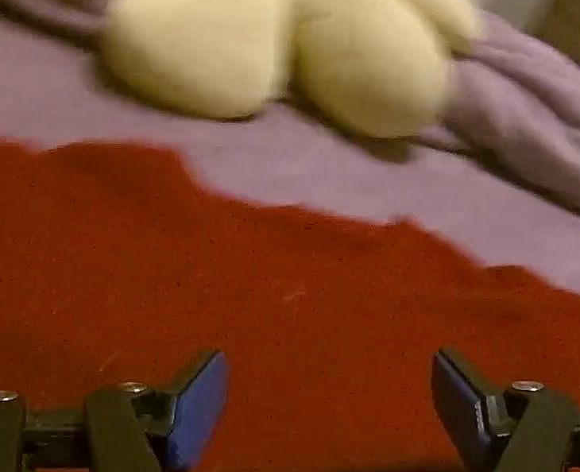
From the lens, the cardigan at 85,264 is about 10.6 inches away.
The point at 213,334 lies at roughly 10.7 inches from the camera.
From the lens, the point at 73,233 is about 11.2 inches away.
